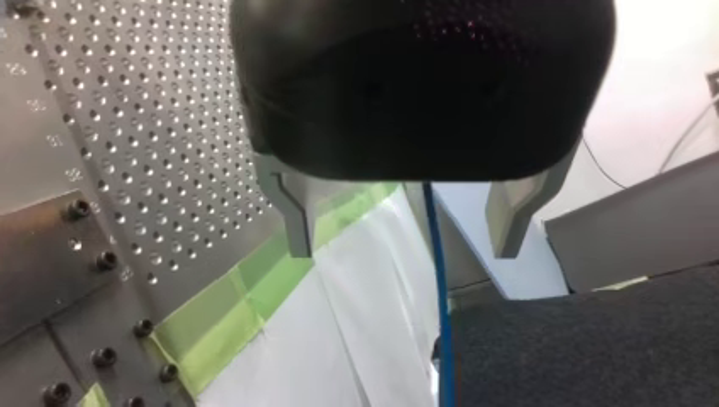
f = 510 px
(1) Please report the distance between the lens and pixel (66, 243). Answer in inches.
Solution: Approximately 10.1 in.
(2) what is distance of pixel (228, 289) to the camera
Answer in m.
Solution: 0.365 m.
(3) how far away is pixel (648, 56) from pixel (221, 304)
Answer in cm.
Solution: The distance is about 132.5 cm.
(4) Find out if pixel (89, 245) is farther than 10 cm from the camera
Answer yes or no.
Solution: Yes.
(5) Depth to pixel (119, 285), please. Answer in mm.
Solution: Somewhere near 281 mm.
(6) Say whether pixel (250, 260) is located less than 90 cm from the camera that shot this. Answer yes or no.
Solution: Yes.
